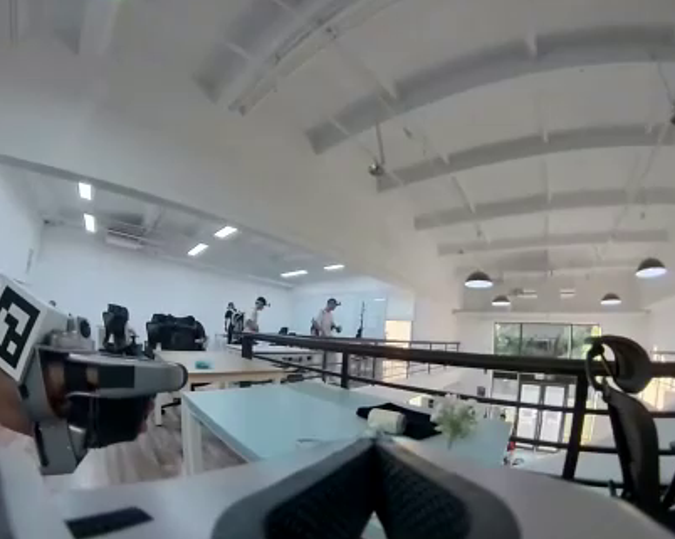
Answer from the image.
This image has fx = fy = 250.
Say whether the surface at column 326, row 146 is located less than 6.6 m from the camera that shot this. Return a boolean.
True
What's the depth to the surface at column 596, row 197? I need it in m. Number only.
3.01
Is the surface at column 465, row 185 more distant from the camera than 10 m? Return a boolean.
False
Is the surface at column 371, row 204 less than 9.1 m away from where the picture was taken? Return a boolean.
True
Distance of the surface at column 175, row 301 from the lens? I need it in m. Number only.
5.62
How far does the surface at column 486, row 345 lie from the point of view of this shot? I need it in m. Number only.
5.73
For this image, determine the depth of the surface at column 465, row 89. I need it in m. Number only.
2.12
